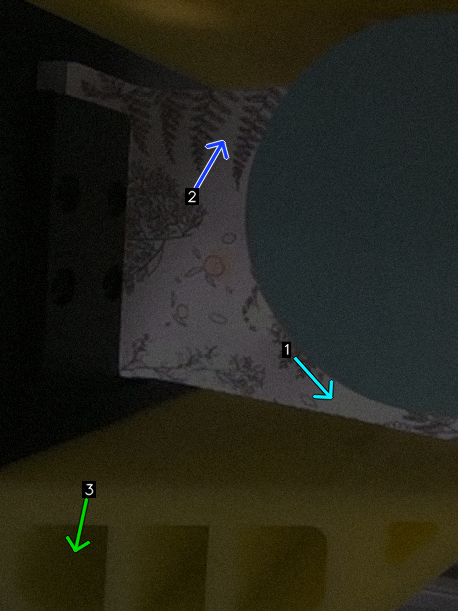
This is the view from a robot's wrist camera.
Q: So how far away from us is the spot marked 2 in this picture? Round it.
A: 12 in
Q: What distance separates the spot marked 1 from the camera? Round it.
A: 12 in
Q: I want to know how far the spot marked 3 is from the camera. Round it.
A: 4 in
